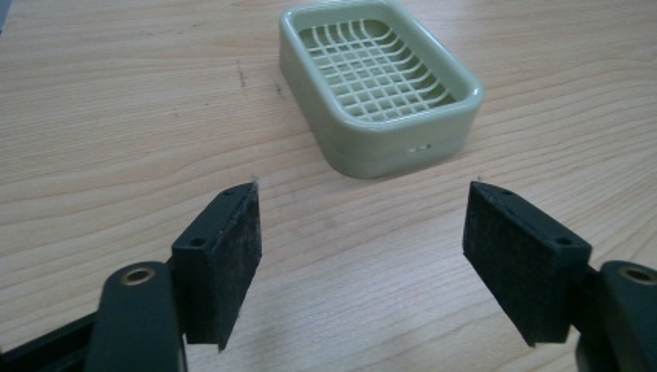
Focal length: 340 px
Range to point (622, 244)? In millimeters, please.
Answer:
161 mm
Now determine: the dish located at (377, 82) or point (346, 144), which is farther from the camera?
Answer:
the dish located at (377, 82)
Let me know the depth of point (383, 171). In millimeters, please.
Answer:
175 mm
